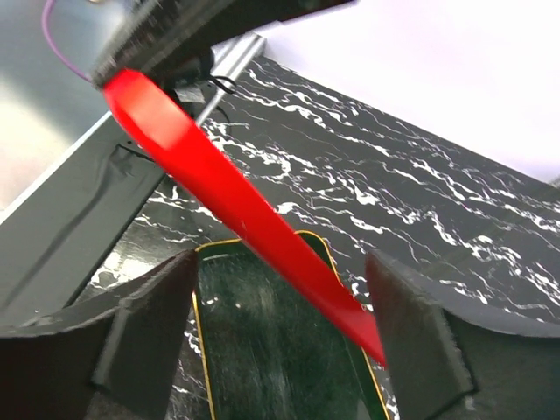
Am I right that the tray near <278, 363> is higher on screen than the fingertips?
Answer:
No.
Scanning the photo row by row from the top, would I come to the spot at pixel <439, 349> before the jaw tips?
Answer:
No.
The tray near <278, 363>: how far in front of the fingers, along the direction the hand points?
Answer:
Approx. 39 mm.
